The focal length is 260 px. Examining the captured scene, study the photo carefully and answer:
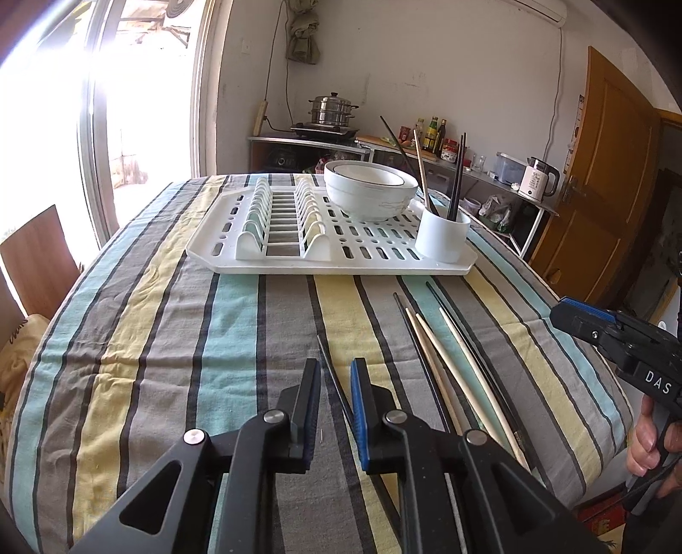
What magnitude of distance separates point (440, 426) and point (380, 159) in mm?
1665

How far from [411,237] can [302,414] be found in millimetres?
362

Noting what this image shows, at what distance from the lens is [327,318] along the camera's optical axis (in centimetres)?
24.0

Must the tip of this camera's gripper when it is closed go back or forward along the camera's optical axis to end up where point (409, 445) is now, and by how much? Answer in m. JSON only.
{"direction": "back", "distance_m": 0.066}

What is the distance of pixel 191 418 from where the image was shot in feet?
0.48

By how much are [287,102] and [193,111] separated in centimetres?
73.1

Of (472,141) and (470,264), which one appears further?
(472,141)

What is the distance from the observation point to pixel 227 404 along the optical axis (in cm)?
16.0

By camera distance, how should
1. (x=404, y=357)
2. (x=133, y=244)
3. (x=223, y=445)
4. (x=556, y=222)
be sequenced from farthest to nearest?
(x=556, y=222) > (x=133, y=244) > (x=404, y=357) > (x=223, y=445)

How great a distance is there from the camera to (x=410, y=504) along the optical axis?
0.04m

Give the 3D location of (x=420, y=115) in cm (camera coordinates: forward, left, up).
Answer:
(134.4, -53.5, 119.7)

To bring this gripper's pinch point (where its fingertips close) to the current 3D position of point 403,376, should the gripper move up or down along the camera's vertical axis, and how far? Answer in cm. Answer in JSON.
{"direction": "down", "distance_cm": 2.8}

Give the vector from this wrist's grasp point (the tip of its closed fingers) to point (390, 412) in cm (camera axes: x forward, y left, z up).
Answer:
(-5.2, -1.7, -0.2)

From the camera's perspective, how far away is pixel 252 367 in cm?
18.7

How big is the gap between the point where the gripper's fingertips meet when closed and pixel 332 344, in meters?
0.09

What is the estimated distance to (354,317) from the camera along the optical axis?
24.6 centimetres

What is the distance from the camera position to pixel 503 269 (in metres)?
0.38

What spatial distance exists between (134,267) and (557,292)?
2.09 meters

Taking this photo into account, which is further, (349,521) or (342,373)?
(342,373)

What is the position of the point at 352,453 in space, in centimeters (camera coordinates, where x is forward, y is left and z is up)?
(14.8, -0.9, -10.0)

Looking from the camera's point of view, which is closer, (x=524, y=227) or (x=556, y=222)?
(x=556, y=222)

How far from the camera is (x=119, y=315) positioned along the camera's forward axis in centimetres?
19.6

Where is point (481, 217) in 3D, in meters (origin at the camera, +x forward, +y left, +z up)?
(1.464, -0.935, 0.526)

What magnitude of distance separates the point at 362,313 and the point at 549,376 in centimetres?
22.9

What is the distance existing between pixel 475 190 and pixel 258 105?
151.1 cm

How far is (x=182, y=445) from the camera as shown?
6.1 centimetres

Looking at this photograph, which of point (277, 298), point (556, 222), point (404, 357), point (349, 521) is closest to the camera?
point (349, 521)
